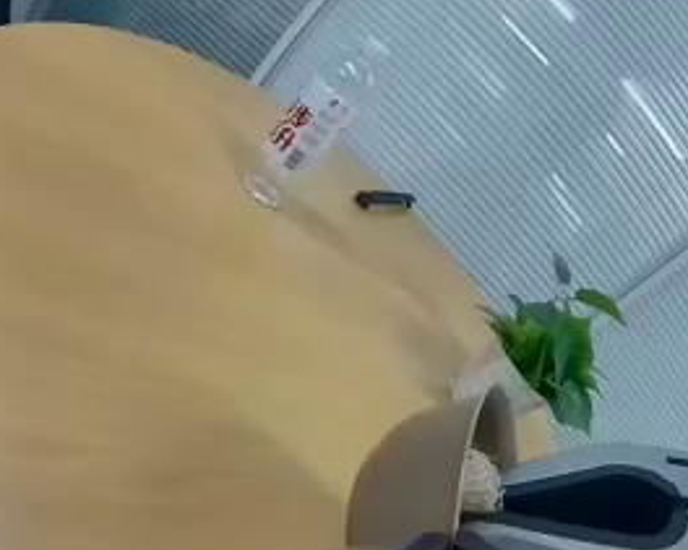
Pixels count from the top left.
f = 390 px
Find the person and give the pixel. I don't see a person.
